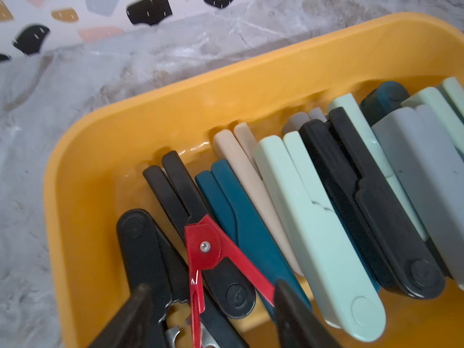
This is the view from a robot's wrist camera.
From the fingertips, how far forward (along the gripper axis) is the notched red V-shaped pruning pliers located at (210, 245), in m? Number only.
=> 0.036
